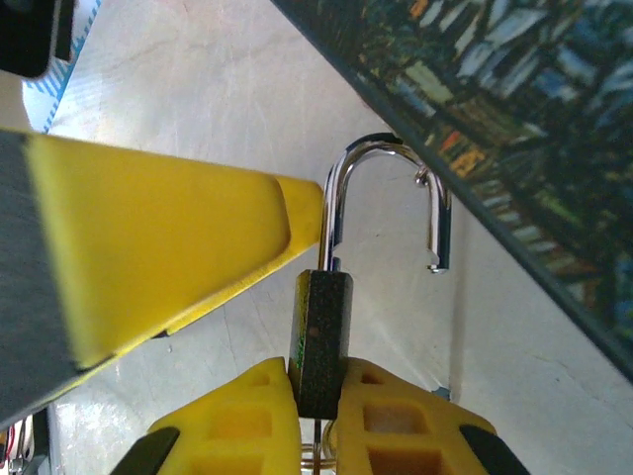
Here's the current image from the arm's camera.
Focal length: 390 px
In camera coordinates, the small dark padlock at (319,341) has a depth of 0.076 m.
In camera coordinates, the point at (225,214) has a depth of 0.065 m.
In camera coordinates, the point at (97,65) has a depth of 0.381 m.
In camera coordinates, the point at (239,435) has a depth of 0.070 m.
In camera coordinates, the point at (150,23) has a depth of 0.306 m.
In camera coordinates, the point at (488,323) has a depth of 0.110 m.
